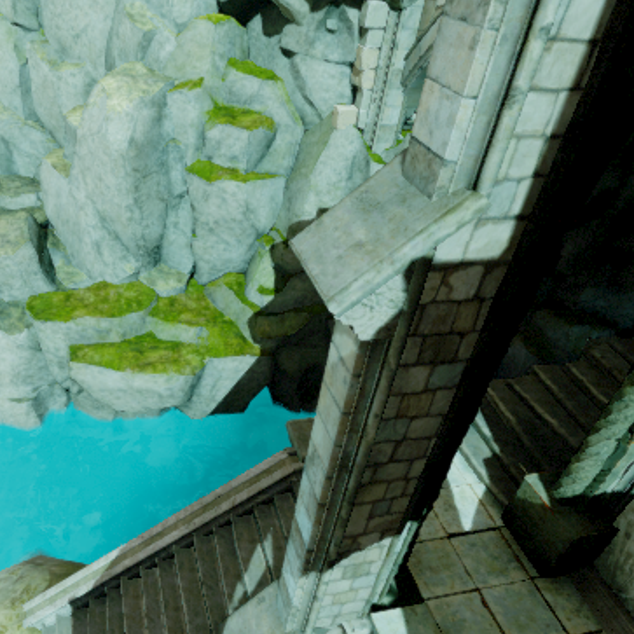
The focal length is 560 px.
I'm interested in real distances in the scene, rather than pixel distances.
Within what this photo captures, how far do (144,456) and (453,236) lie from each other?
1354cm

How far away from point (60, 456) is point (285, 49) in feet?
40.5

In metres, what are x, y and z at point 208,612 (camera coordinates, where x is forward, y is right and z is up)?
(7.96, -1.63, -4.45)

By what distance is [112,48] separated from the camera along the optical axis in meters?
15.3

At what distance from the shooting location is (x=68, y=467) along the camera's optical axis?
14.5 meters

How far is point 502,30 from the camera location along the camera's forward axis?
3.28 meters

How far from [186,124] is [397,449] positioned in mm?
12137

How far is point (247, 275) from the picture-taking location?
51.8ft

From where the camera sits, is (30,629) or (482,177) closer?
(482,177)

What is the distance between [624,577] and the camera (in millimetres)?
7564

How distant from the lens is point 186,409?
51.1ft

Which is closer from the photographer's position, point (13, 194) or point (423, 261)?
point (423, 261)

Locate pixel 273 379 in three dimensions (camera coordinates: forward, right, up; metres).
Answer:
(16.18, -1.34, -1.87)

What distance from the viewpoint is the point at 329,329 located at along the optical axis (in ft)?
51.3

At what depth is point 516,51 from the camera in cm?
330

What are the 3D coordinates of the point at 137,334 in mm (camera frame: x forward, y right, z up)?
(14944, -5025, -503)

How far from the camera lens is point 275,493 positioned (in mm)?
8878

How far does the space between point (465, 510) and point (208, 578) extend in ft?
13.3

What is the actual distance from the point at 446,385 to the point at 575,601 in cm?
491

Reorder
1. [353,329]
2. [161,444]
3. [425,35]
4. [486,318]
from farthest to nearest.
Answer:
[161,444] > [425,35] > [486,318] > [353,329]

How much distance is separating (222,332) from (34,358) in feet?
16.9

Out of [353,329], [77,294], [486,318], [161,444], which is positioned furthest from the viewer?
[161,444]

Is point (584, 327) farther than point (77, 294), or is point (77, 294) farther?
point (584, 327)
